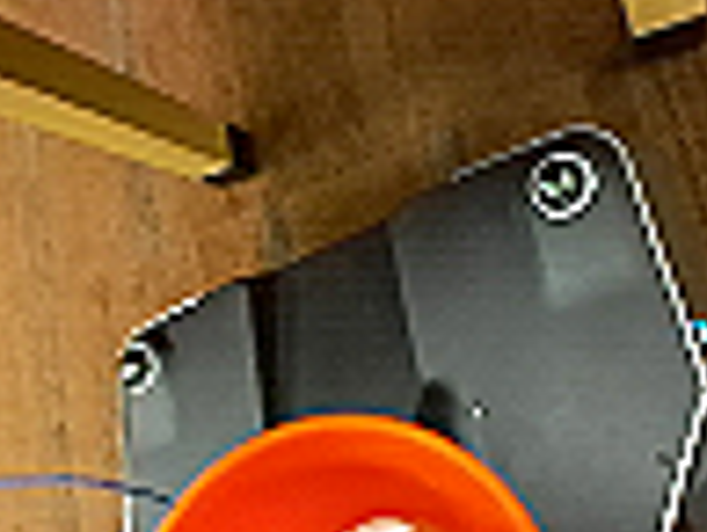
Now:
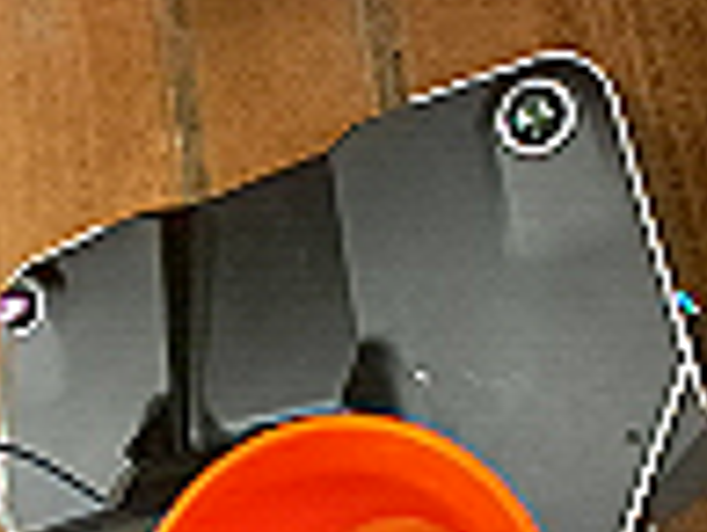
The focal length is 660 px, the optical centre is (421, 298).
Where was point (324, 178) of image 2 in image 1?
[384, 244]
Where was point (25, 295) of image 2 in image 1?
[139, 359]
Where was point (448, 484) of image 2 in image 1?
on the gripper
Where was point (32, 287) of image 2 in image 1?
[145, 350]
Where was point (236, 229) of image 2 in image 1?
[320, 294]
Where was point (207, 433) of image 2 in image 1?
hidden
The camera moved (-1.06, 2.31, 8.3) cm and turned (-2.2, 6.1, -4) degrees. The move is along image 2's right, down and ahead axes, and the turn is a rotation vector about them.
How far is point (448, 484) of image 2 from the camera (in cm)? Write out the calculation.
In image 1: it moves with the camera, so can't triangulate
Estimated depth ≈ 15.6 cm
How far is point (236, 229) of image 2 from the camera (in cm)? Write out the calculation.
In image 1: (320, 294)
Lens distortion: small
Corrected for the turn = (320, 294) rotated by (2.2, -6.1, 4) degrees = (248, 259)
Parallax in y = 259 − 229 = 30 px
Pixels from centre = 259 − 298 = -39 px
Depth = (focal length × move down − pixels from centre × move ahead) / parallax = (660 × 2.31 − (-39) × 8.3) / 30 = (1524.6 − (-323.7)) / 30 = 1848.3 / 30 = 61.6 cm
